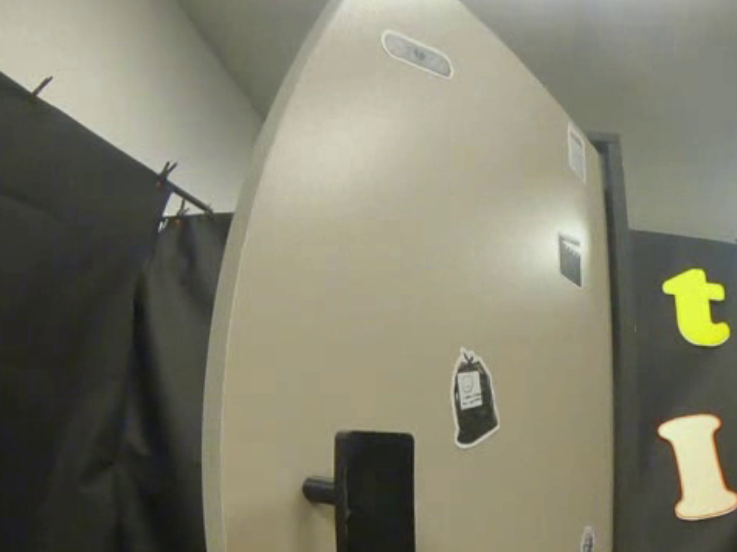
**Question:** Roughly how far is point (697, 250) from point (194, 475) in the actual scene? Round it.
**Answer:** 156 cm

**Question:** Please compute the straight-line distance between point (200, 279) and point (697, 313). Round it.
**Answer:** 137 cm

**Question:** What depth would a depth sensor at the camera report for point (145, 290)? Round it.
**Answer:** 128 cm

**Question:** Point (200, 279) or point (132, 484): which one is farther away from the camera?
**Answer:** Point (200, 279)

**Question:** How far back from the lens is point (194, 475)? Round it.
**Answer:** 97 cm

**Question:** What's the straight distance from point (132, 484) over to point (148, 236)? Round it.
**Answer:** 77 cm

**Question:** Depth to point (697, 313), please. Round it.
**Answer:** 116 cm

